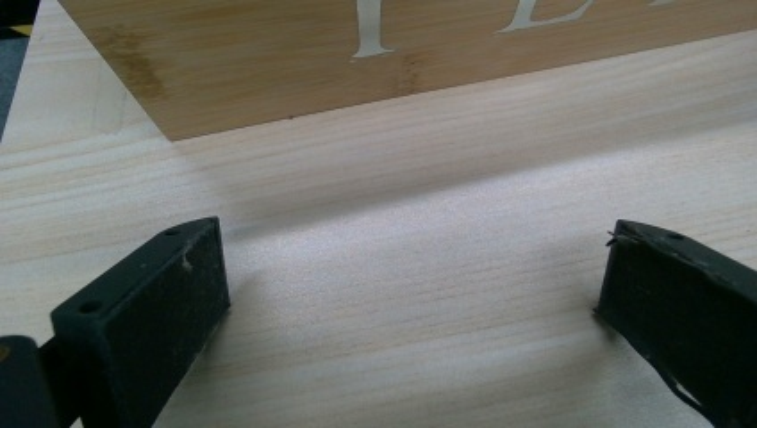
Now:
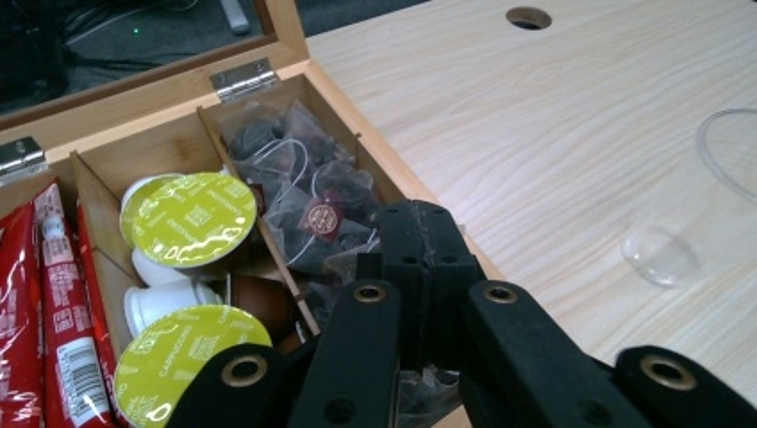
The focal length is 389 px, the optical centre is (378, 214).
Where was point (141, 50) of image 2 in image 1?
out of view
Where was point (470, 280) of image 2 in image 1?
on the gripper
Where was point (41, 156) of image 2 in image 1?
out of view
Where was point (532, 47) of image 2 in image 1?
out of view
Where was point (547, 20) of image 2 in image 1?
out of view
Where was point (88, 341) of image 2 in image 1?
out of view
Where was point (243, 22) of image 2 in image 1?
out of view
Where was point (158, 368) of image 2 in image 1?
out of view
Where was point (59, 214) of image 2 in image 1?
out of view
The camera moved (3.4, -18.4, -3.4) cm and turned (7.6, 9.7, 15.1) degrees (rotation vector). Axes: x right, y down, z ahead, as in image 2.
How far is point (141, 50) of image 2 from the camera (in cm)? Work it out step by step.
In image 1: out of view, so can't triangulate
Depth by eye ≈ 149.8 cm
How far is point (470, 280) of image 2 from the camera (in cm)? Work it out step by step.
In image 1: it moves with the camera, so can't triangulate
Depth by eye ≈ 8.3 cm
